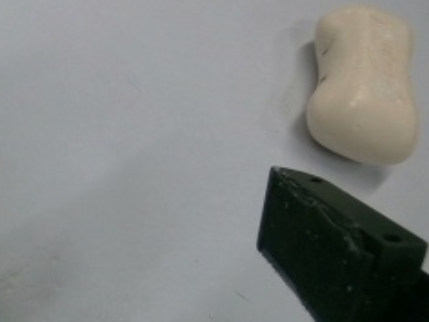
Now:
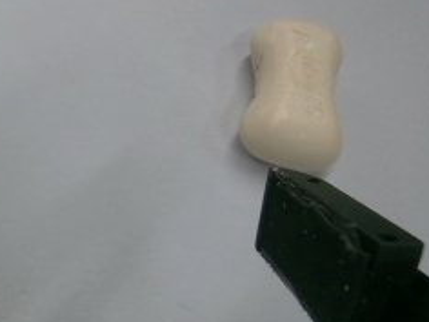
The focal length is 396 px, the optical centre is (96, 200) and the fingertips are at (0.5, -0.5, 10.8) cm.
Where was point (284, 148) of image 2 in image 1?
[359, 134]
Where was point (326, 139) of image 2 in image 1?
[407, 128]
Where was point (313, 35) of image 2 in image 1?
[390, 25]
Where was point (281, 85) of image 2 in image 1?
[360, 68]
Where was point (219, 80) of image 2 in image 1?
[278, 62]
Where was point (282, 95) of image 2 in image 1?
[361, 78]
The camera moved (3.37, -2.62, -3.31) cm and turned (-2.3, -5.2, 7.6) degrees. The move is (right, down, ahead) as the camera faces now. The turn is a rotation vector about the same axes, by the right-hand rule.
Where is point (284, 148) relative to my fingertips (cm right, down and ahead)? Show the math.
Match in image 1: (359, 134)
Lens distortion: small
With the camera's turn undone = (359, 134) rotated by (2.3, 5.2, -7.6) degrees = (404, 73)
Parallax in x = 404 − 284 = 120 px
Pixels from centre = 404 − 96 = 308 px
Depth = (focal length × move right − pixels from centre × move ahead) ÷ parallax = (396 × 3.37 − 308 × (-3.31)) ÷ 120 = (1334.52 − (-1019.48)) ÷ 120 = 2354 ÷ 120 = 19.6 cm
Right of the camera = (x − centre x) × depth ÷ focal length = (284 − 96) × 19.6 ÷ 396 = 9.3 cm
Down from the camera = (y − centre y) × depth ÷ focal length = (148 − 200) × 19.6 ÷ 396 = -2.6 cm
From the fingertips = (right, down, depth) − fingertips = (9.3, -2.6, 19.6) − (0.5, -0.5, 10.8) = (8.8, -2.1, 8.8) cm
Between the fingers? no
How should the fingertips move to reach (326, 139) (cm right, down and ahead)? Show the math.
Match in image 1: (407, 128)
Lens distortion: small
With the camera's turn undone = (407, 128) rotated by (2.3, 5.2, -7.6) degrees = (459, 58)
Parallax in x = 459 − 326 = 133 px
Pixels from centre = 459 − 96 = 363 px
Depth = (focal length × move right − pixels from centre × move ahead) ÷ parallax = (396 × 3.37 − 363 × (-3.31)) ÷ 133 = (1334.52 − (-1201.53)) ÷ 133 = 2536.05 ÷ 133 = 19.1 cm
Right of the camera = (x − centre x) × depth ÷ focal length = (326 − 96) × 19.1 ÷ 396 = 11.1 cm
Down from the camera = (y − centre y) × depth ÷ focal length = (139 − 200) × 19.1 ÷ 396 = -2.9 cm
From the fingertips = (right, down, depth) − fingertips = (11.1, -2.9, 19.1) − (0.5, -0.5, 10.8) = (10.6, -2.4, 8.3) cm
Between the fingers? no
